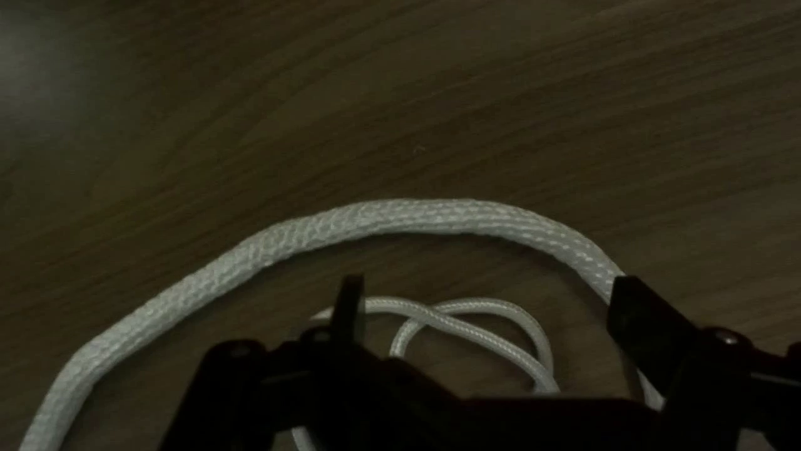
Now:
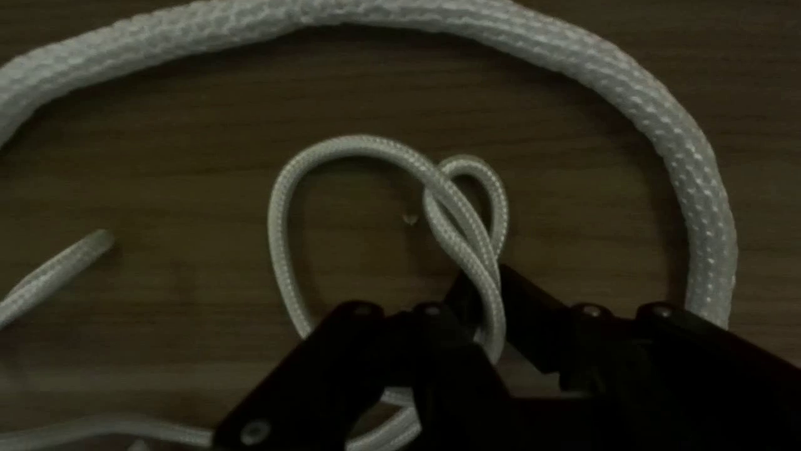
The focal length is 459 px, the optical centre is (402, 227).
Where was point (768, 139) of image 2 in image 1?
[643, 220]
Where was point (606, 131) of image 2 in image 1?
[517, 256]
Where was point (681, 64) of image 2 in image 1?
[552, 193]
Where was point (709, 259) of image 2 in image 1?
hidden
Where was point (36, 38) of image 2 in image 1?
[81, 333]
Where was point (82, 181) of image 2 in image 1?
[140, 422]
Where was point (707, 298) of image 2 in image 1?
hidden
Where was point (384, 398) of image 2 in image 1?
on the gripper
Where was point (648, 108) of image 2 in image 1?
[537, 238]
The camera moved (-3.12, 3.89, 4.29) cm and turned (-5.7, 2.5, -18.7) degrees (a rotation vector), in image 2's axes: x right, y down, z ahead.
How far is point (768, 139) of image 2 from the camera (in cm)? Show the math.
Match in image 1: (643, 220)
Lens distortion: small
Without the rotation = (643, 220) rotated by (5.7, -2.5, 18.7) degrees = (615, 248)
Shift in x = 615 - 768 = -153 px
Pixels from centre = 615 - 402 = 213 px
Depth = (focal length * move right - pixels from centre * move ahead) / shift = (459 * (-3.12) - 213 * 4.29) / (-153) = (-1432.08 - 913.77) / (-153) = -2345.85 / (-153) = 15.3 cm
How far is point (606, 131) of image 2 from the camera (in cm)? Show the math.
Match in image 1: (517, 256)
Lens distortion: small
Without the rotation = (517, 256) rotated by (5.7, -2.5, 18.7) degrees = (488, 243)
Shift in x = 488 - 606 = -118 px
Pixels from centre = 488 - 402 = 86 px
Depth = (focal length * move right - pixels from centre * move ahead) / shift = (459 * (-3.12) - 86 * 4.29) / (-118) = (-1432.08 - 368.94) / (-118) = -1801.02 / (-118) = 15.3 cm
